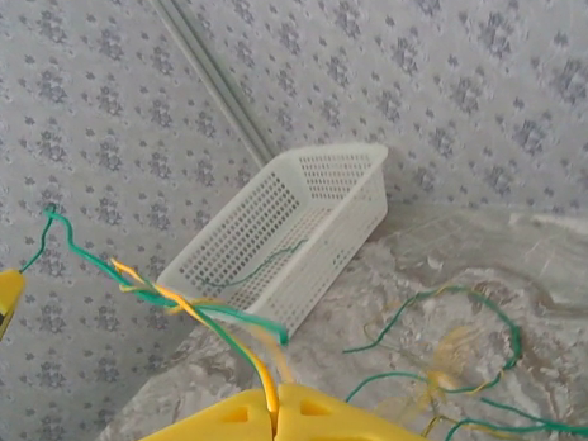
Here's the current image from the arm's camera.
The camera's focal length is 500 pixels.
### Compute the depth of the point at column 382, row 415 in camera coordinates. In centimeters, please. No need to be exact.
51 centimeters

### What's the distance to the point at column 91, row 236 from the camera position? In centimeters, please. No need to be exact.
76 centimeters

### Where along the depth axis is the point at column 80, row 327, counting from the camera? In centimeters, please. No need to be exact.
76 centimeters

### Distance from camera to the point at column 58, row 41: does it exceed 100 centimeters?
no

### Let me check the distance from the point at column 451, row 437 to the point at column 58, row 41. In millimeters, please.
719 millimeters

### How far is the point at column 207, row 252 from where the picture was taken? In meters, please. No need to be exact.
0.81 meters

